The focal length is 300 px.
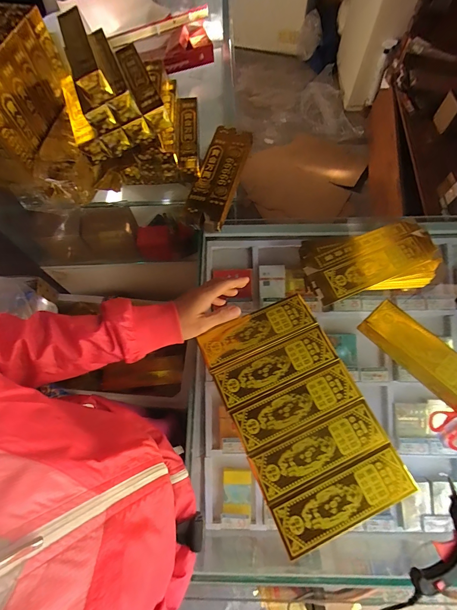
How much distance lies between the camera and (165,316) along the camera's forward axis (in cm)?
40.6

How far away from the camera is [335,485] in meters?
0.41

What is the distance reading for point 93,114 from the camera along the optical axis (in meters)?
0.49

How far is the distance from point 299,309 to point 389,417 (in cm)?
30.0

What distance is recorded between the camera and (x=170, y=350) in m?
0.95

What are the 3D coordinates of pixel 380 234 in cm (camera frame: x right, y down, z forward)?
(28.6, -13.2, 56.5)

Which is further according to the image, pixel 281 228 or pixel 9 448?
pixel 281 228

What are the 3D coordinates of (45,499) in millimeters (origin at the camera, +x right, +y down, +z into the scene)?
(-115, 122, 188)

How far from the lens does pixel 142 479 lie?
0.27 m

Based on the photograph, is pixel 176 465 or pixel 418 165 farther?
pixel 418 165

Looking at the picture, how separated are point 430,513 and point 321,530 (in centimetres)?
33.5

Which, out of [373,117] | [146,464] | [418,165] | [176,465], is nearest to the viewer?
[146,464]

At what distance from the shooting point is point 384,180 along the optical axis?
160.7 cm

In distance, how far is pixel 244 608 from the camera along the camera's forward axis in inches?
40.63

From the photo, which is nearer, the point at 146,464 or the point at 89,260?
the point at 146,464

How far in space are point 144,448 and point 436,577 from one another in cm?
41.0

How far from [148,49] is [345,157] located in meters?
1.38

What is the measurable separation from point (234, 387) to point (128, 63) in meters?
0.65

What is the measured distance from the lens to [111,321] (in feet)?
1.23

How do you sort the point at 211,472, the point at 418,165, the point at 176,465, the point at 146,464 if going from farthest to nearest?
the point at 418,165
the point at 211,472
the point at 176,465
the point at 146,464

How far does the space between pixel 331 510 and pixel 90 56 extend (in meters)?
0.89

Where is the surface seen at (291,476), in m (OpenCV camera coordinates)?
(0.087, 0.239, 0.417)

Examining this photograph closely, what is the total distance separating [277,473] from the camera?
0.42m
